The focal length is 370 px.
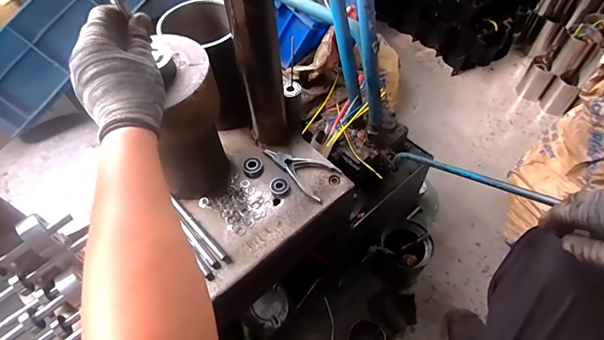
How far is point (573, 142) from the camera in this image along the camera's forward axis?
0.805m

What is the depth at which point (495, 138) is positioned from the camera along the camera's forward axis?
1202 mm

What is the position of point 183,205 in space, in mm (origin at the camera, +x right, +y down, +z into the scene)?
(-190, 57, 590)

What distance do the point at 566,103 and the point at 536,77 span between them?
13.9 centimetres

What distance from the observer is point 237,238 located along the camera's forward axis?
561mm

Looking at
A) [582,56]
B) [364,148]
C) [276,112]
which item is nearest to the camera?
[276,112]

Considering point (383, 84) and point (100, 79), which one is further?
point (383, 84)

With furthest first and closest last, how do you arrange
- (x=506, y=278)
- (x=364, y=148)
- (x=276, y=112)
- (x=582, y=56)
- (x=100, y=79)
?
(x=582, y=56) > (x=364, y=148) > (x=276, y=112) > (x=506, y=278) > (x=100, y=79)

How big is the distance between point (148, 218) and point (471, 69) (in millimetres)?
1380

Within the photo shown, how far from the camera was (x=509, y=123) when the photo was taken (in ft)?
4.017

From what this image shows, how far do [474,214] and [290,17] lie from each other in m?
0.721

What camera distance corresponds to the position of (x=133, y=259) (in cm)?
26.8

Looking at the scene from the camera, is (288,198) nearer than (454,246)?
Yes

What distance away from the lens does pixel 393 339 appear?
34.34 inches

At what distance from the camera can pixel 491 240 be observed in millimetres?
990

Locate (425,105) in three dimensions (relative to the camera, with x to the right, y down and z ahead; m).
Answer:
(0.430, -0.225, 1.277)

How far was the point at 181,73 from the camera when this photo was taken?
461 millimetres

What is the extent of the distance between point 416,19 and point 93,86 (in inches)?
53.26

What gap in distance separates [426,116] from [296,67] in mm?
620

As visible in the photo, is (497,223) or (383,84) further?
(383,84)

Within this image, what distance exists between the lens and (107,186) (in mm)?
313

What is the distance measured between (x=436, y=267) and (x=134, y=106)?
0.853 metres

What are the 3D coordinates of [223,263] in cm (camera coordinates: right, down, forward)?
(-11.6, 13.7, 53.7)
